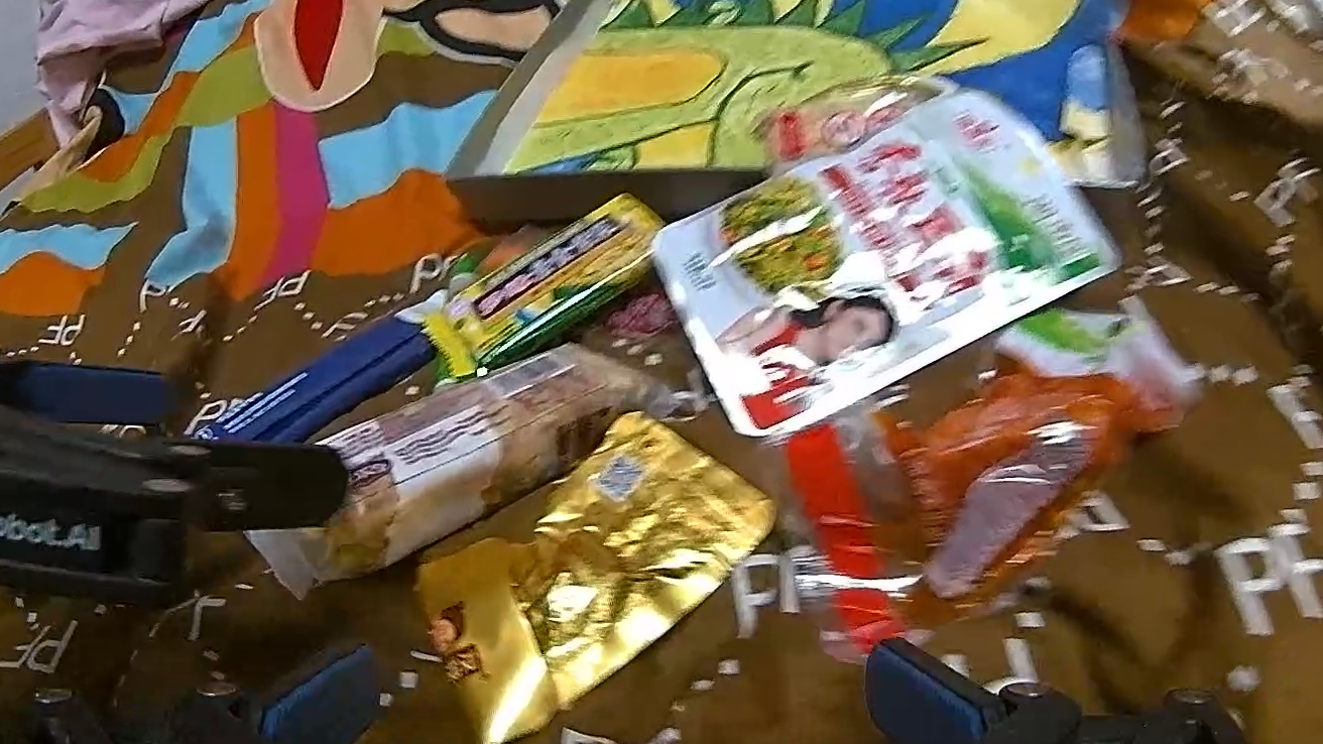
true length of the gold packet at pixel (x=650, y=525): 0.101 m
